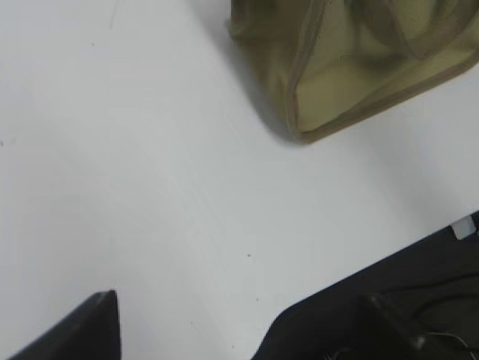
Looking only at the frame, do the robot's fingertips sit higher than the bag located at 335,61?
no

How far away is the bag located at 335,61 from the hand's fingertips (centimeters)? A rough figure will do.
28

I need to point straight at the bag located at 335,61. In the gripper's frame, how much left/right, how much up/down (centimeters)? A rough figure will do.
right by 8 / up by 5

